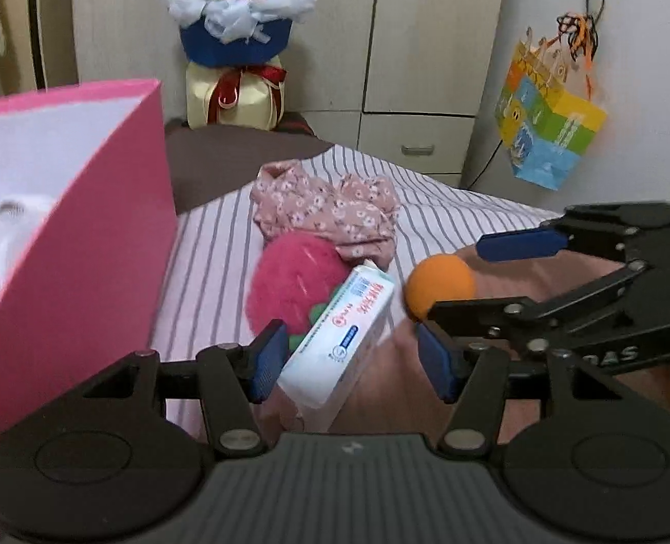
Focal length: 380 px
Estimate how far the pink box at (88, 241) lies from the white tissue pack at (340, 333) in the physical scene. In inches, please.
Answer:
4.2
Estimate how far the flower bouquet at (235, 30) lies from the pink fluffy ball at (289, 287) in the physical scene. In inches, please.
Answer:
19.0
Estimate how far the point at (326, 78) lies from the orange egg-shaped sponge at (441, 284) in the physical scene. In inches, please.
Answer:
30.4
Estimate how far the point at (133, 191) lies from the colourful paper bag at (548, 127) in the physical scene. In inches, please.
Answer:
25.0
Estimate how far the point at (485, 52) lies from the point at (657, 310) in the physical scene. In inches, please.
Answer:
38.5
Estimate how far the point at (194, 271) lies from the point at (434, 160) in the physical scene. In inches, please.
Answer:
37.5
